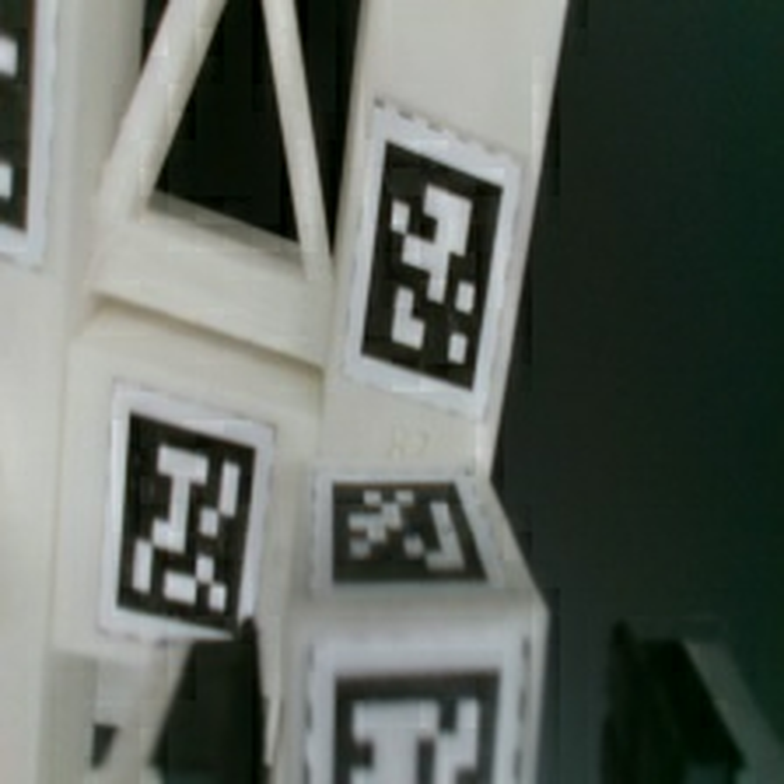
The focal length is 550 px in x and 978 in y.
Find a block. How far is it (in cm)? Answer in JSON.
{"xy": [418, 624], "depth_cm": 6.6}
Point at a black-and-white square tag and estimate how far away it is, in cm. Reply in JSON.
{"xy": [190, 491], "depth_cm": 9.2}
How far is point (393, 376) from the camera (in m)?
0.09
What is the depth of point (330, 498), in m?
0.08
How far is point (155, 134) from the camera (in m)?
0.09
